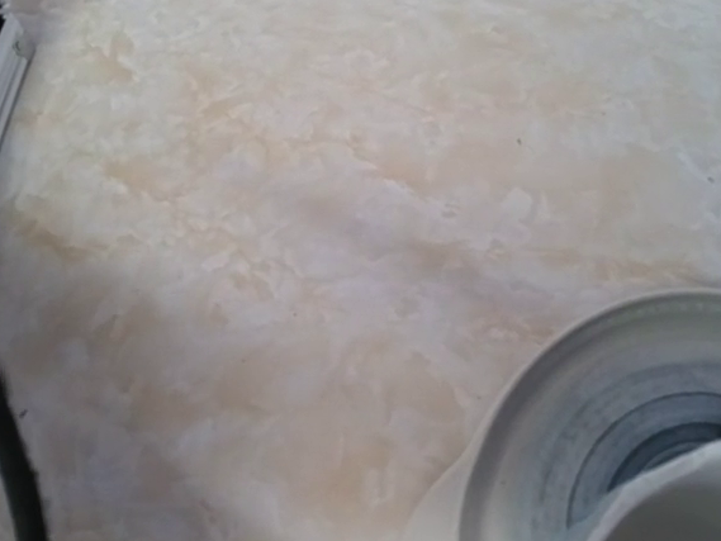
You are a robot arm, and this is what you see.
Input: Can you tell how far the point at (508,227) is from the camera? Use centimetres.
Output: The camera is 29 cm from the point at (508,227).
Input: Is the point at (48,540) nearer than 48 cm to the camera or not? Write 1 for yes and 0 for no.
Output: 1
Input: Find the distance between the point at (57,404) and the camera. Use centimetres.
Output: Maybe 28 cm.
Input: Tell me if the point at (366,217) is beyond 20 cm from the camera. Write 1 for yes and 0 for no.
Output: 1
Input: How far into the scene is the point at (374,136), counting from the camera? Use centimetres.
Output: I'd say 32 cm.
